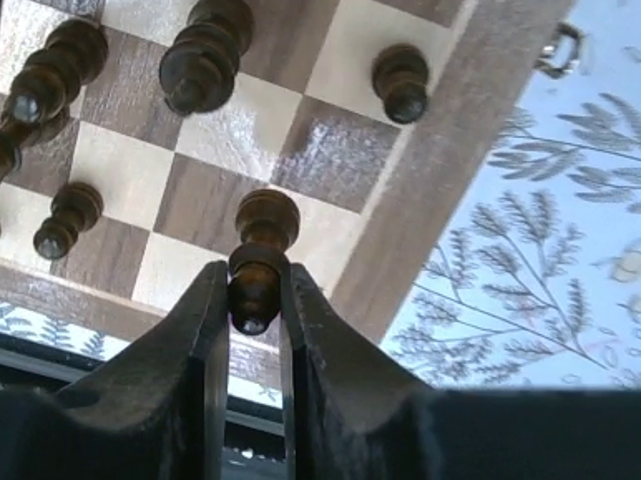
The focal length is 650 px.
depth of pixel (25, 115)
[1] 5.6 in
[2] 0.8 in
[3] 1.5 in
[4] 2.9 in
1
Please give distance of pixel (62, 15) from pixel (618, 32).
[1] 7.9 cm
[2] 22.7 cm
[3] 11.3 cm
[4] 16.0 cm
4
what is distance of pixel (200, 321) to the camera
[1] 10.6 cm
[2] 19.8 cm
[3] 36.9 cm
1
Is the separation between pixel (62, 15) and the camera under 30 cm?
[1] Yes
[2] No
1
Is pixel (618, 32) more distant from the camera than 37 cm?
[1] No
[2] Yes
1
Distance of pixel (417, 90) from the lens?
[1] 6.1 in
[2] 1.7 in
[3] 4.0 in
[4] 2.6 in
1
